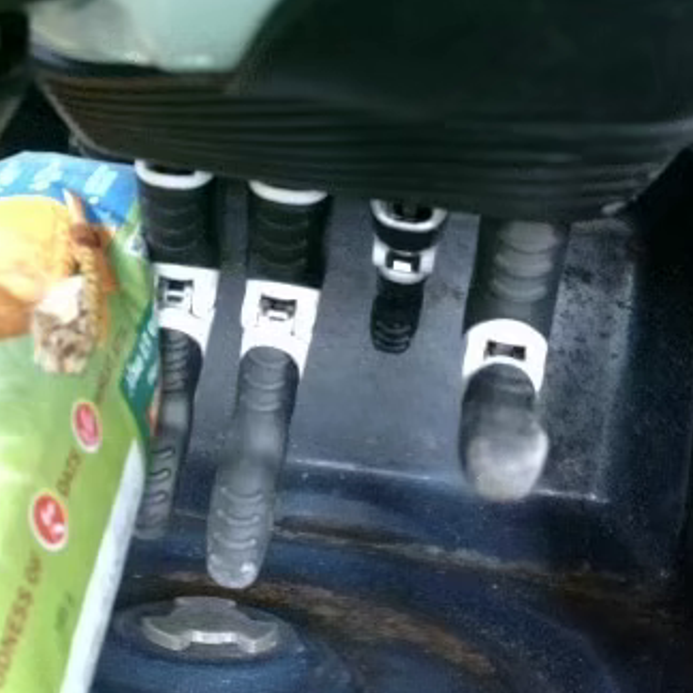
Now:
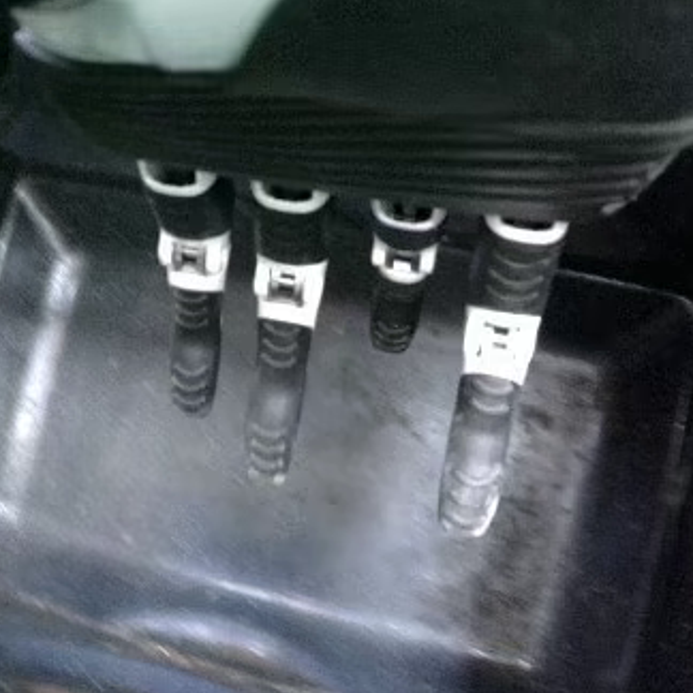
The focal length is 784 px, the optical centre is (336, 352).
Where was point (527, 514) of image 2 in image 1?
[579, 362]
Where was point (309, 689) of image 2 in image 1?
[402, 543]
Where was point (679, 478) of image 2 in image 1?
out of view
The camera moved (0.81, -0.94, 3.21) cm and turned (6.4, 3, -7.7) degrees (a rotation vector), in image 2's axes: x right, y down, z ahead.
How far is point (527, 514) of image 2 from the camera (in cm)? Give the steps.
Same point in image 1: (579, 362)
Lens distortion: too large to triangulate
Depth ≈ 28.9 cm
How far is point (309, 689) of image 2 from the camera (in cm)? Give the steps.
Same point in image 1: (402, 543)
Lens distortion: too large to triangulate
Depth ≈ 26.9 cm
